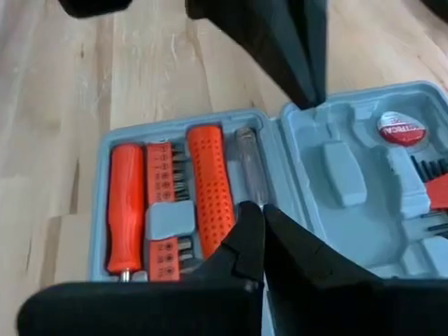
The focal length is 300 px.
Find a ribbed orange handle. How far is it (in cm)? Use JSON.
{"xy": [209, 190], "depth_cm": 19.5}
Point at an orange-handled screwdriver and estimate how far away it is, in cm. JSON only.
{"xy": [124, 210], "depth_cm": 19.0}
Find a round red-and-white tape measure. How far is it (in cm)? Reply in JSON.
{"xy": [400, 130], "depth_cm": 21.9}
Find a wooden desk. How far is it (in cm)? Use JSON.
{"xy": [21, 111], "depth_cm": 26.6}
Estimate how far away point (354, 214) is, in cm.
19.8
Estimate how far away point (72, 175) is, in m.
0.229
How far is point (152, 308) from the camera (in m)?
0.035
